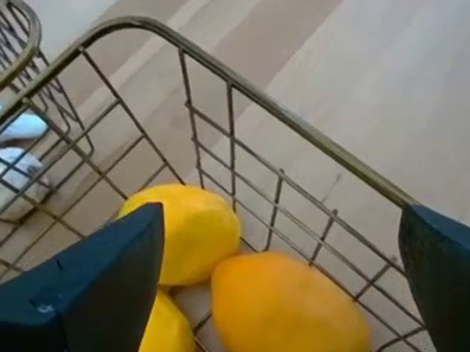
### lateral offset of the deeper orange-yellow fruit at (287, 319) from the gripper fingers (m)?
Right by 0.015m.

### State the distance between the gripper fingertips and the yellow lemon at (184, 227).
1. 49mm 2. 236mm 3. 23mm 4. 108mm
4. 108mm

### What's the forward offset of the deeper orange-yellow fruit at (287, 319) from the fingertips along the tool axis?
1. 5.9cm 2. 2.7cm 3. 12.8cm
1. 5.9cm

